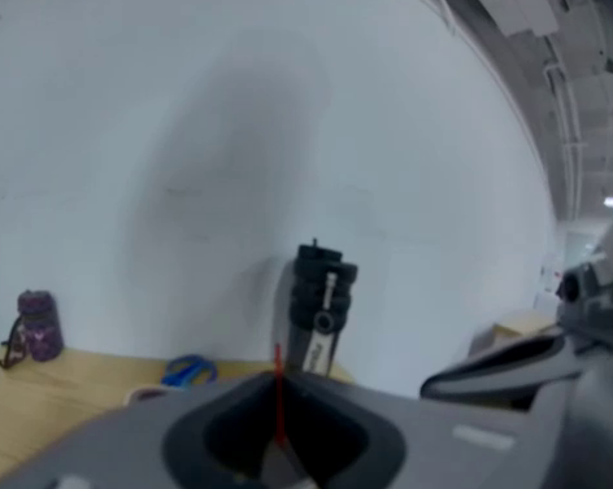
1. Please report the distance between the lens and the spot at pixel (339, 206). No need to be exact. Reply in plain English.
That's 32 cm.
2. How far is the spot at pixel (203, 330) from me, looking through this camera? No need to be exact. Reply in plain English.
It's 24 cm away.
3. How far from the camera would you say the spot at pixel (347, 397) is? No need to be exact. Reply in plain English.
Maybe 6 cm.
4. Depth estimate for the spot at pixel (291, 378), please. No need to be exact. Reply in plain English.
Close to 9 cm.
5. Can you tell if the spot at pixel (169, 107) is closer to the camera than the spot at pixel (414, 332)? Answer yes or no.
Yes.
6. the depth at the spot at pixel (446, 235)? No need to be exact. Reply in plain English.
It's about 46 cm away.
